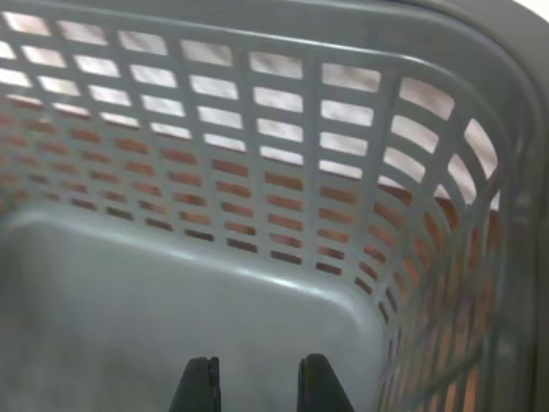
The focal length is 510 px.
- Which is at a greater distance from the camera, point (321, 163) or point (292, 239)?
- The more distant is point (292, 239).
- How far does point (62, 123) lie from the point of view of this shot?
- The depth is 34.3 cm.
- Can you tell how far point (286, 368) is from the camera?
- It's 36.9 cm away.
